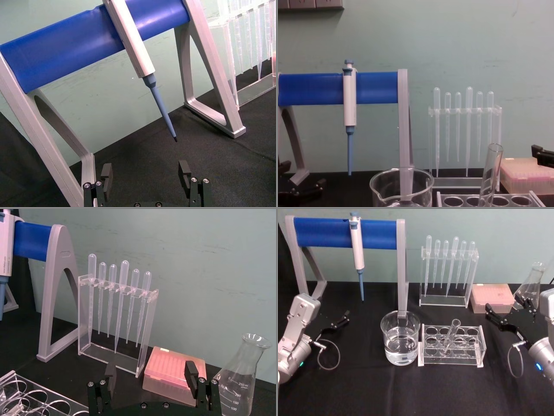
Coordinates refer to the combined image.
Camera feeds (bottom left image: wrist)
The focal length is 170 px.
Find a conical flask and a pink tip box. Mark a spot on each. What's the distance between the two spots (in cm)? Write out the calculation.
Conical flask: pixel (241, 374), depth ≈ 28.1 cm
Pink tip box: pixel (172, 374), depth ≈ 31.3 cm
Gap in the image plane ≈ 10.9 cm
Depth gap = 31.3 - 28.1 = 3.2 cm
Distance = √(gap in the image plane² + depth gap²) = √(10.9² + 3.2²) = 11.4 cm
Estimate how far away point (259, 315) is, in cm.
61.7
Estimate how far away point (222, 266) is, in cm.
59.6
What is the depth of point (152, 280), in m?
0.694
